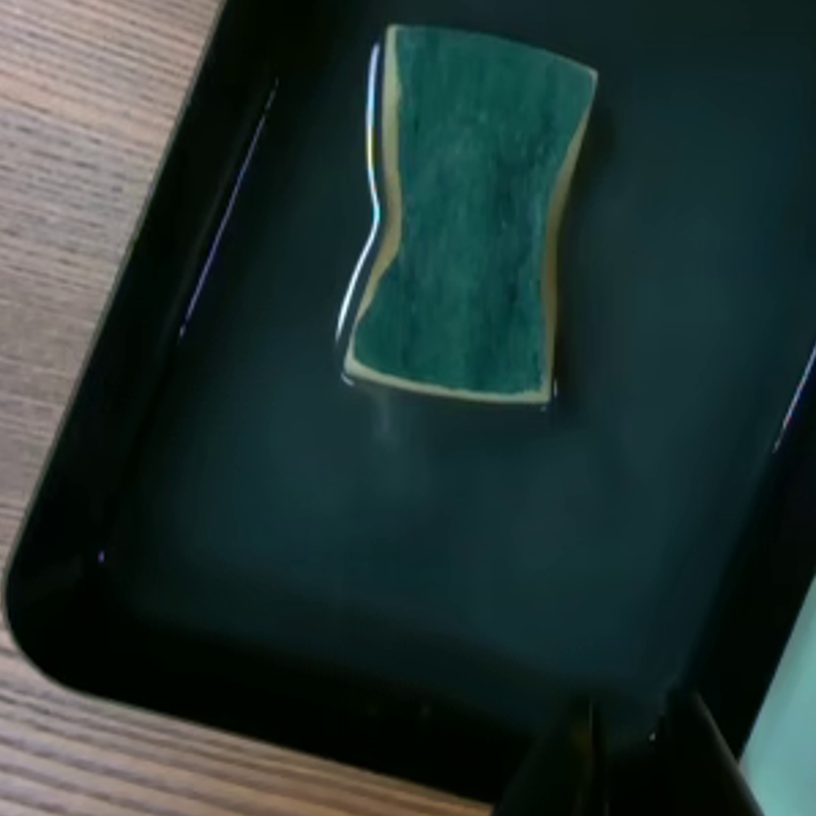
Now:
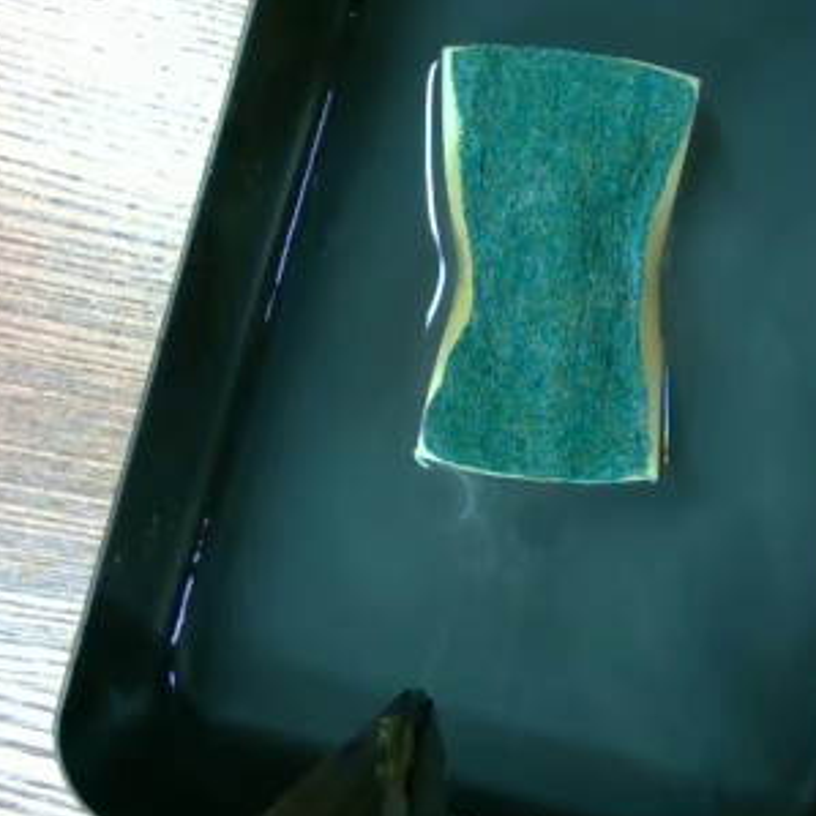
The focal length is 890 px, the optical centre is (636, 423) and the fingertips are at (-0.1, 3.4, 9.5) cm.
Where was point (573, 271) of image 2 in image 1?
[488, 219]
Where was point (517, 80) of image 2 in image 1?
[450, 57]
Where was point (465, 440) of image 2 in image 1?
[389, 352]
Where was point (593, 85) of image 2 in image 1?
[512, 68]
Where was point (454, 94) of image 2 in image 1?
[396, 64]
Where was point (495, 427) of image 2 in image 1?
[415, 342]
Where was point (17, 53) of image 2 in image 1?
out of view
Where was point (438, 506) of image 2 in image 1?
[358, 421]
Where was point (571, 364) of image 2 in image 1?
[482, 295]
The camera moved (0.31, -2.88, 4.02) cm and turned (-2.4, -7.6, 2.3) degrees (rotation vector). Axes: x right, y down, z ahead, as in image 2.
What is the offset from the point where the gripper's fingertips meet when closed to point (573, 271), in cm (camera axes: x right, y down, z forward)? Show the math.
In image 1: (488, 219)
Lens distortion: small
With the camera's turn undone = (488, 219) rotated by (2.4, 7.6, -2.3) degrees = (598, 186)
Parallax in y = 186 - 271 = -85 px
Pixels from centre = 186 - 423 = -237 px
Depth = (focal length × move down - pixels from centre × move ahead) / parallax = (890 × (-2.88) - (-237) × 4.02) / (-85) = (-2563.2 - (-952.74)) / (-85) = -1610.46 / (-85) = 18.9 cm
Right of the camera = (x - centre x) × depth / focal length = (573 - 636) × 18.9 / 890 = -1.3 cm
Down from the camera = (y - centre y) × depth / focal length = (271 - 423) × 18.9 / 890 = -3.2 cm
From the fingertips = (right, down, depth) - fingertips = (-1.3, -3.2, 18.9) - (-0.1, 3.4, 9.5) = (-1.2, -6.6, 9.4) cm
If I closed now, would that point be between the fingertips? no
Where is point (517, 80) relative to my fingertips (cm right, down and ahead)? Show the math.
In image 1: (450, 57)
Lens distortion: small
With the camera's turn undone = (450, 57) rotated by (2.4, 7.6, -2.3) degrees = (553, 26)
Parallax in y = 26 - 80 = -54 px
Pixels from centre = 26 - 423 = -397 px
Depth = (focal length × move down - pixels from centre × move ahead) / parallax = (890 × (-2.88) - (-397) × 4.02) / (-54) = (-2563.2 - (-1595.94)) / (-54) = -967.26 / (-54) = 17.9 cm
Right of the camera = (x - centre x) × depth / focal length = (517 - 636) × 17.9 / 890 = -2.4 cm
Down from the camera = (y - centre y) × depth / focal length = (80 - 423) × 17.9 / 890 = -6.9 cm
From the fingertips = (right, down, depth) - fingertips = (-2.4, -6.9, 17.9) - (-0.1, 3.4, 9.5) = (-2.3, -10.3, 8.4) cm
If I closed now, would that point be between the fingertips? no
